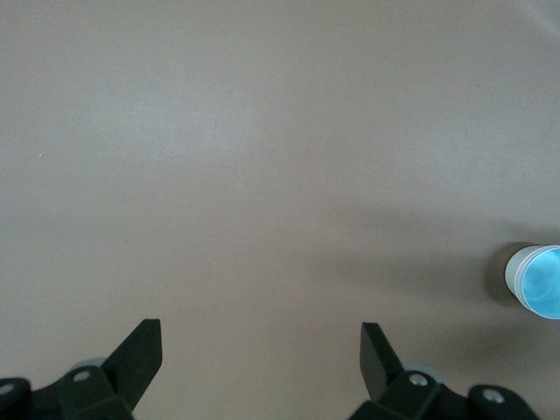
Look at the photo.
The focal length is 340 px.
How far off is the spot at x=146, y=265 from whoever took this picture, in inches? 23.8 in
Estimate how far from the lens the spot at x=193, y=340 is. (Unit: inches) 24.5 in
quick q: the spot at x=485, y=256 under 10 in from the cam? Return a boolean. false
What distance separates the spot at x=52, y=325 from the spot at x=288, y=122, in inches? 22.5 in
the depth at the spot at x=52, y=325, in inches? 24.6 in
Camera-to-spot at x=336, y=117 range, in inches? 22.2 in
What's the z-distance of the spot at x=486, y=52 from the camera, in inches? 21.4 in
